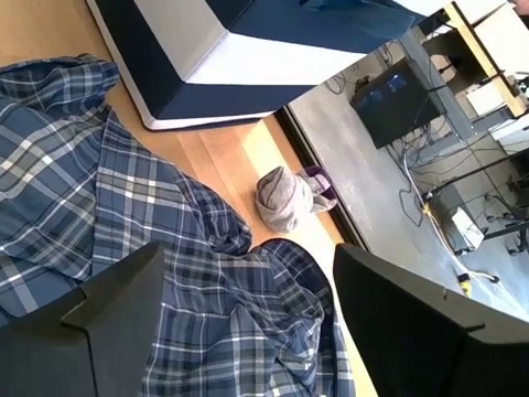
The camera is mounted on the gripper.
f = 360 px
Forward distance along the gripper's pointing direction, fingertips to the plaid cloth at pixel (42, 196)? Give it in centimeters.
11.5 centimeters
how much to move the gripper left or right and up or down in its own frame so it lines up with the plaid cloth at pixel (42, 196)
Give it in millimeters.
left 124 millimeters, down 23 millimeters
